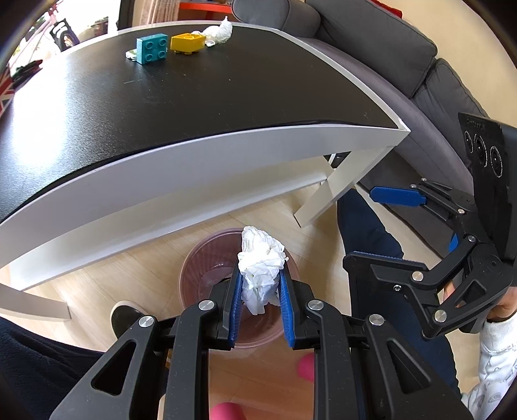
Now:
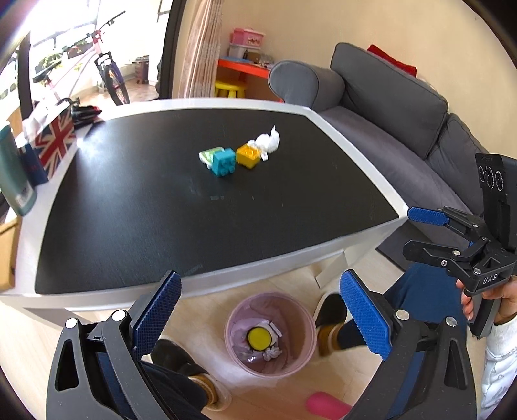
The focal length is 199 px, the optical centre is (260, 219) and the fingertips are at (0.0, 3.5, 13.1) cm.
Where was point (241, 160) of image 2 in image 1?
[177, 46]
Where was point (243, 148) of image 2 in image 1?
[181, 35]
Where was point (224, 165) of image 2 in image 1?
[151, 48]
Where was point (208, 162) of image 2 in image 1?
[134, 55]
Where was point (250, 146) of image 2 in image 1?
[191, 34]
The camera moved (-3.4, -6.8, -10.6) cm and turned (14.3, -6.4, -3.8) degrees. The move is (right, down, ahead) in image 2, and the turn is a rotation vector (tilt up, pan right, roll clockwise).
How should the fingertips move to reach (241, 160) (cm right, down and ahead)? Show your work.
In image 1: (177, 46)
Lens distortion: too large to triangulate
Depth by eye ≈ 31.7 cm
Right of the camera ≈ -3.2 cm
Down from the camera ≈ -9.7 cm
From the fingertips = (right, down, depth) - fingertips = (-3.2, -9.7, 31.7) - (0.0, 3.5, 13.1) = (-3.2, -13.2, 18.6) cm
Between the fingers? no
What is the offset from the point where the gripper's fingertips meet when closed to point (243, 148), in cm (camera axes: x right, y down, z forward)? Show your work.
In image 1: (181, 35)
Lens distortion: too large to triangulate
Depth by eye ≈ 31.8 cm
Right of the camera ≈ -2.9 cm
Down from the camera ≈ -12.0 cm
From the fingertips = (right, down, depth) - fingertips = (-2.9, -12.0, 31.8) - (0.0, 3.5, 13.1) = (-2.9, -15.5, 18.7) cm
Between the fingers? no
